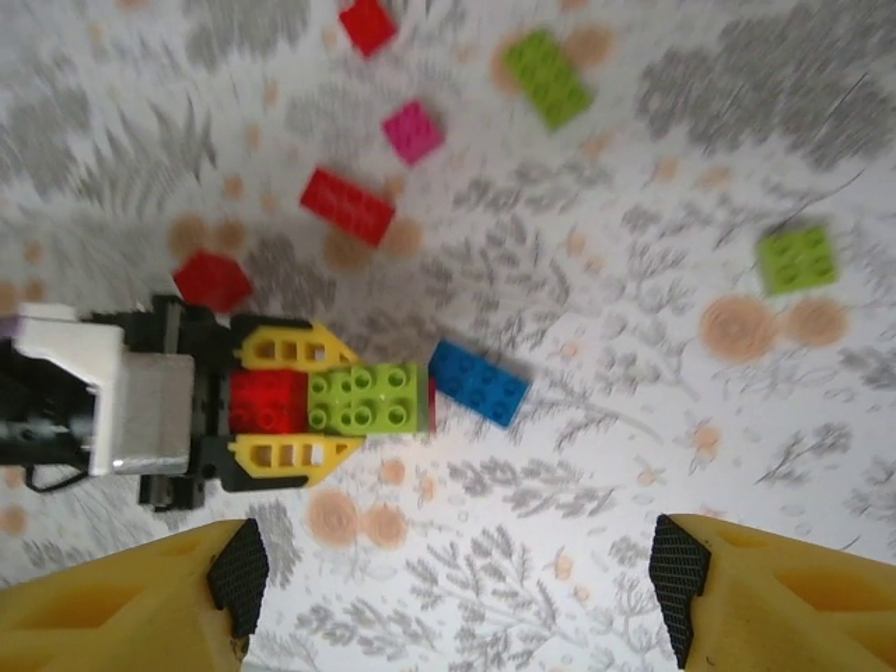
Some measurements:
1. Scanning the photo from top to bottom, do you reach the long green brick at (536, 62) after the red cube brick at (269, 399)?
No.
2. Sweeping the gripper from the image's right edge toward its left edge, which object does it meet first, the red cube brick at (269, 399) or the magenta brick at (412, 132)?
The magenta brick.
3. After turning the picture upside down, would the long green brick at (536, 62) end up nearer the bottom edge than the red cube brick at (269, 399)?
Yes.
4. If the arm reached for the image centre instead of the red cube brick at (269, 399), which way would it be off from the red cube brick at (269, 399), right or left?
Right.
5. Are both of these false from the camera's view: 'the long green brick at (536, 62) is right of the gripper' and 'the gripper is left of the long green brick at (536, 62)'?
No.
